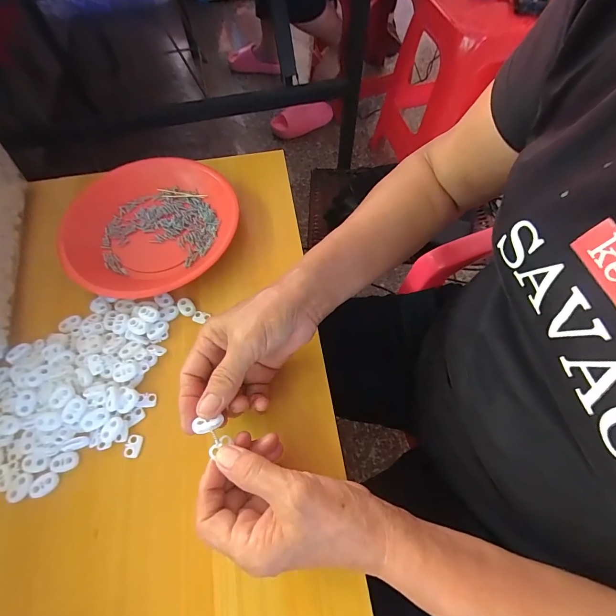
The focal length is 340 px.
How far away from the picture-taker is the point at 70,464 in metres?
0.290

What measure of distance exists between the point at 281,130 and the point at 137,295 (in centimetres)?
108.1

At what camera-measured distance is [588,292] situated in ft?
0.571

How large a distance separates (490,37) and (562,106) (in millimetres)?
746

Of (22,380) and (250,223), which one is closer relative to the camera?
(22,380)

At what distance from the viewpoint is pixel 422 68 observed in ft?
4.641

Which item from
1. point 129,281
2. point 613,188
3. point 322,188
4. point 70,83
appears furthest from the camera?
point 70,83

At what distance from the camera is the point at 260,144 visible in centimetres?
132.0

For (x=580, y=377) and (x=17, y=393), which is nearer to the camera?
(x=580, y=377)

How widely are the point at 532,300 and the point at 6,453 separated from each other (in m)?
0.429

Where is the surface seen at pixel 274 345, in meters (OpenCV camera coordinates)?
(-0.027, 0.030, 0.268)

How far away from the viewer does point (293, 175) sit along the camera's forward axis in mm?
1177

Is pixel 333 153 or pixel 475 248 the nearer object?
pixel 475 248

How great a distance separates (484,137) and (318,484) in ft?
0.960

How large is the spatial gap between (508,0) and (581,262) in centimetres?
94.0

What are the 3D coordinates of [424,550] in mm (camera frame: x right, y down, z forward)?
(74, 154, 215)

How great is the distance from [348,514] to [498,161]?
29.1 cm

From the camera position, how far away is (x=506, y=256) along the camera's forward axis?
0.718ft

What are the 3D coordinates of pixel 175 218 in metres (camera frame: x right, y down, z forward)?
(-0.161, -0.108, 0.409)

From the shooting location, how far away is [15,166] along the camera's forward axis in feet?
1.342

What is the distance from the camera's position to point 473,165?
297 millimetres

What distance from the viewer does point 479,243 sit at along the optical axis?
1.448ft

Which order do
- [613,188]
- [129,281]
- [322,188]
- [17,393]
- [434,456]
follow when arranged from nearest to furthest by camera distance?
[613,188] → [17,393] → [129,281] → [434,456] → [322,188]
